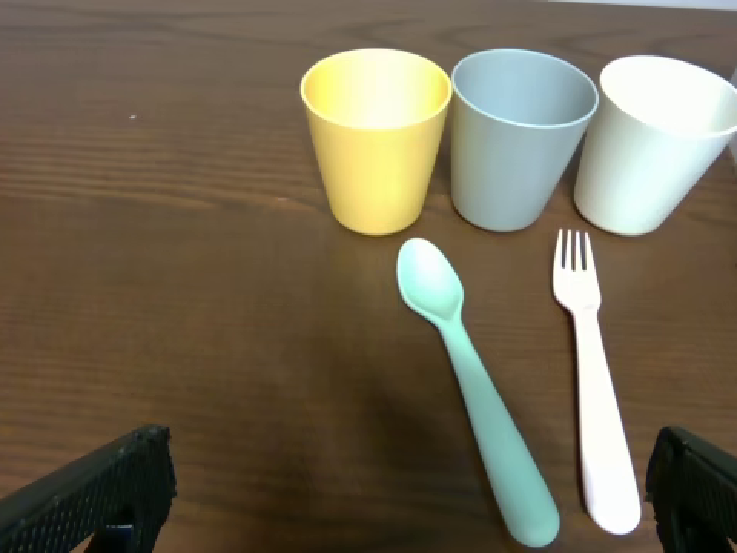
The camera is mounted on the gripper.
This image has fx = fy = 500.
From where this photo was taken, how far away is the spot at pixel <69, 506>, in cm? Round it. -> 7 centimeters
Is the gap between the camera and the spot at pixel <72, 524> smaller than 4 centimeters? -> no
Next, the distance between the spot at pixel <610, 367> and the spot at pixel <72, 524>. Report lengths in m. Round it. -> 0.23 meters
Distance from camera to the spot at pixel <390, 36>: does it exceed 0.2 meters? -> yes
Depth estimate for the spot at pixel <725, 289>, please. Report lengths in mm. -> 271 millimeters
